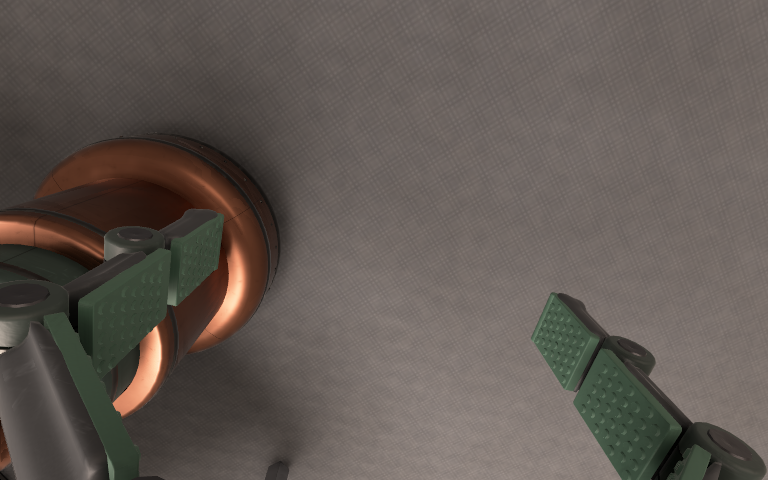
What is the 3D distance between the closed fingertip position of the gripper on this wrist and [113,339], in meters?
0.098

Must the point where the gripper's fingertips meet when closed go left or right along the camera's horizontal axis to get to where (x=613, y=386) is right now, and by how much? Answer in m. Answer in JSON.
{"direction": "right", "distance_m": 0.070}

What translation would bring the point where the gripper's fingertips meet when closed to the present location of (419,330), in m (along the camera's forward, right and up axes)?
(0.983, 0.101, -0.243)

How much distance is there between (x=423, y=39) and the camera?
89.8cm

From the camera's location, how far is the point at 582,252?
107.4 cm

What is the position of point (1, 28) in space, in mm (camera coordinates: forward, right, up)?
(884, -843, 466)

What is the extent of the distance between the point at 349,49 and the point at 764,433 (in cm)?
171.7

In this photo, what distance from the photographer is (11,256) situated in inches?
20.84

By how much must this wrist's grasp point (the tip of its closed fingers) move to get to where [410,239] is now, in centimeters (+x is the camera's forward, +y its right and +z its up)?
(88.9, 6.9, 1.8)

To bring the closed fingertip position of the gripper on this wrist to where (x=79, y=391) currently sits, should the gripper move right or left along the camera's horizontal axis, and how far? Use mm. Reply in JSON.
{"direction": "left", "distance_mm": 53}

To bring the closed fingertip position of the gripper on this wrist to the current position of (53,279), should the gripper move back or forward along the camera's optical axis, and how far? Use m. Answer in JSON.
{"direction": "forward", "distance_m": 0.356}

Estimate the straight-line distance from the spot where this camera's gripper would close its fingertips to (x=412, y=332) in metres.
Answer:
1.019

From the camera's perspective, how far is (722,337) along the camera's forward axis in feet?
3.831

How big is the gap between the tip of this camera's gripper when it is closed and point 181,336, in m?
0.619

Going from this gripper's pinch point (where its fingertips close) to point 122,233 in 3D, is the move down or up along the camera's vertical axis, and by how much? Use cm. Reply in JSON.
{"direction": "up", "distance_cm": 1.9}

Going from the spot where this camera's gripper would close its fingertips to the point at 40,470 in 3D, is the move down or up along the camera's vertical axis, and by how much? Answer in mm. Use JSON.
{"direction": "down", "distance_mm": 19}

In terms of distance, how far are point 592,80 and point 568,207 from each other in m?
0.304

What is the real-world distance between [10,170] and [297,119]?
0.725 m

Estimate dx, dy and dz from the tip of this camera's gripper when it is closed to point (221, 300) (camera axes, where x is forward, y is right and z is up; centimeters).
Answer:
(69.1, -34.9, -11.3)

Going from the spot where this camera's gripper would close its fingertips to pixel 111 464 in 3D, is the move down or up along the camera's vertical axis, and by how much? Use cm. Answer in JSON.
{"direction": "down", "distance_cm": 1.6}
